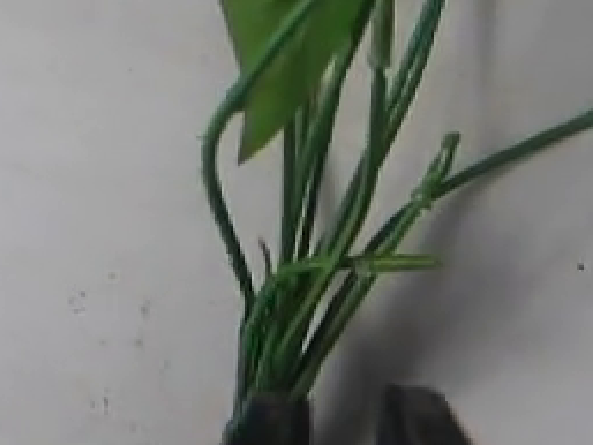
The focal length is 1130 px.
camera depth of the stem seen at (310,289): 0.269 m
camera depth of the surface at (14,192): 0.331 m
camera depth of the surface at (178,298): 0.322 m
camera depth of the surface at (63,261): 0.328 m
